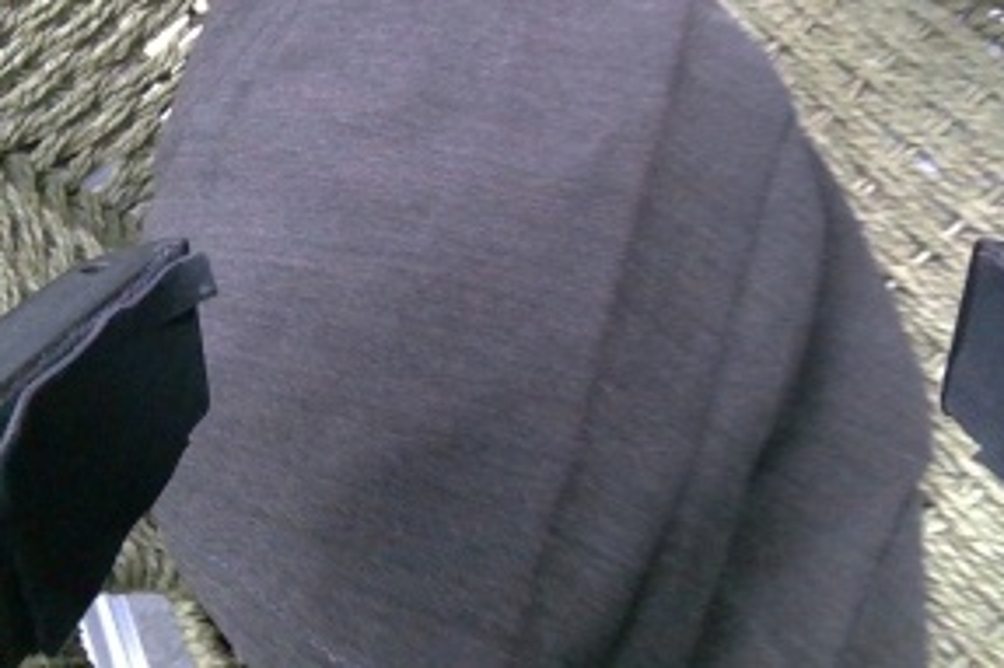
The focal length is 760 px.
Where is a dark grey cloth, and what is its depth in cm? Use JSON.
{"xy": [557, 459], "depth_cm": 11.7}
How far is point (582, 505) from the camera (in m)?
0.117
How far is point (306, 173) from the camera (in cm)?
14.6
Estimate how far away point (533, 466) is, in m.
0.115
